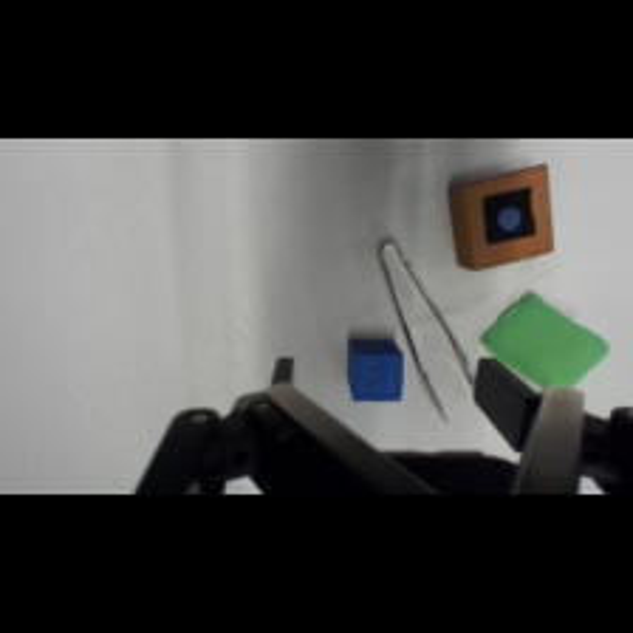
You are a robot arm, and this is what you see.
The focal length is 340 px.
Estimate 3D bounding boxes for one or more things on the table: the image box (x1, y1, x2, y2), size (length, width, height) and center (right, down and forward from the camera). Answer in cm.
brown wooden box: [449, 167, 554, 271]; [9.2, 8.9, 4.1]; [19.7, -10.4, 37.4] cm
blue cube: [348, 339, 404, 401]; [6.1, 5.8, 4.9]; [6.7, 6.0, 40.6] cm
green cloth: [483, 294, 610, 387]; [10.2, 8.5, 4.6]; [26.5, 3.3, 40.3] cm

